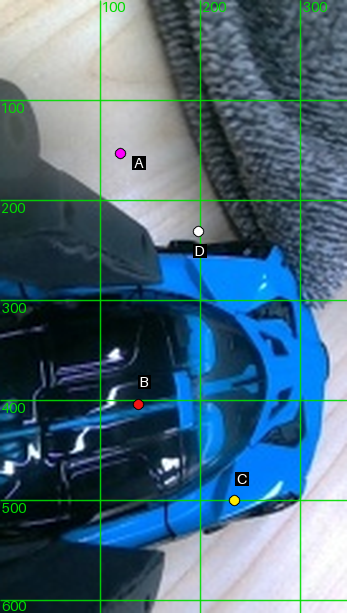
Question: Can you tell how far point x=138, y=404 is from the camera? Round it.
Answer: Roughly 9 centimetres from the viewpoint.

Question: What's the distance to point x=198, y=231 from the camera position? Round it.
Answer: I'd say 16 centimetres.

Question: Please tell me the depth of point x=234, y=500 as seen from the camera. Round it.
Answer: It's roughly 11 centimetres from the lens.

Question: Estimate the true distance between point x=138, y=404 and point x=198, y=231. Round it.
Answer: Best guess: 8 centimetres.

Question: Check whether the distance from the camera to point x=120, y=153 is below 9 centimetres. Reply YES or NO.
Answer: NO.

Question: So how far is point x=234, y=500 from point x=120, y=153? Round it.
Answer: My estimate is 9 centimetres.

